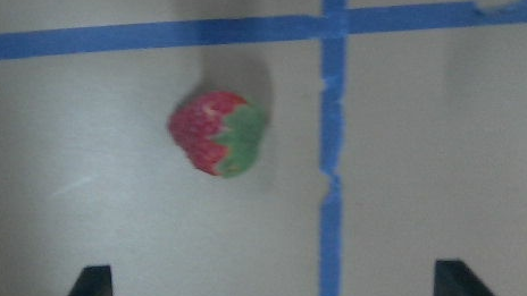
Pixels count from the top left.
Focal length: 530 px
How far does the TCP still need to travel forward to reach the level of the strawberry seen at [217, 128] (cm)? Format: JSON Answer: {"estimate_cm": 2.7}
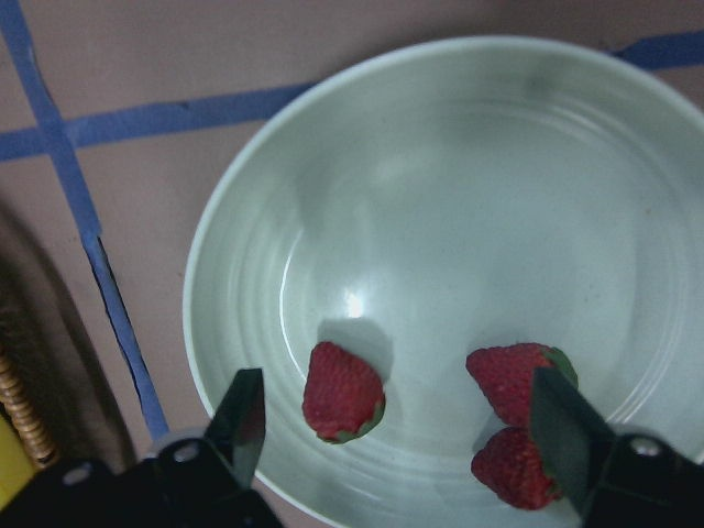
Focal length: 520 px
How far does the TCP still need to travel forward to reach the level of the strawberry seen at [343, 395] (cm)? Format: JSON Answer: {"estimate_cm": 2.9}
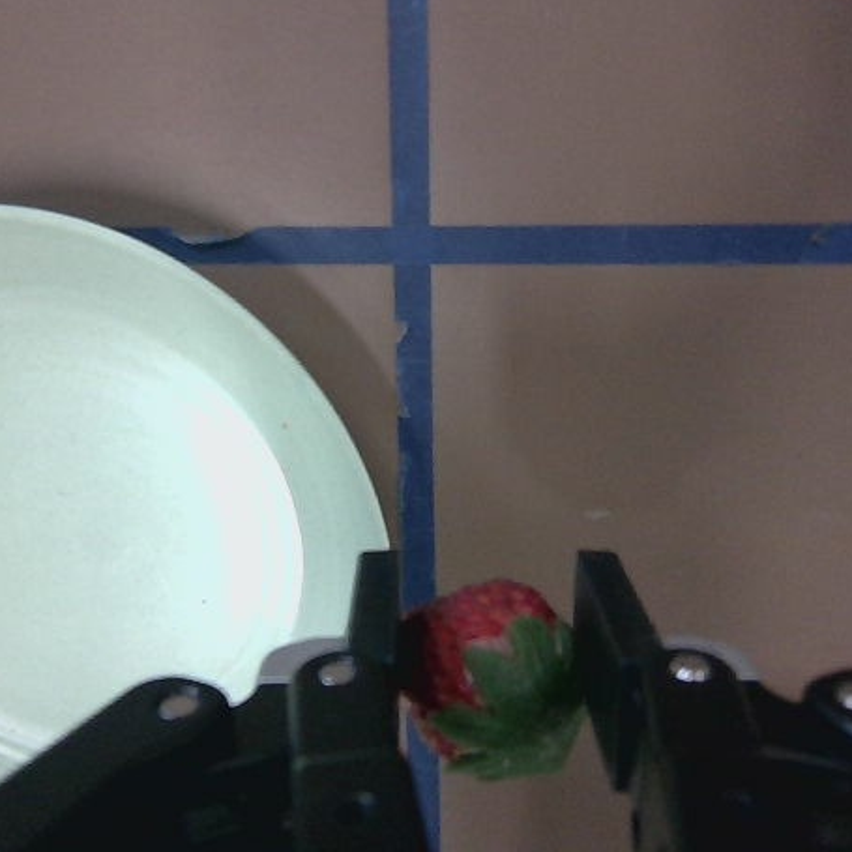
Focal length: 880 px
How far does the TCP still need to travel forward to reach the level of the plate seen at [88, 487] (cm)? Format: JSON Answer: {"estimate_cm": 7.6}
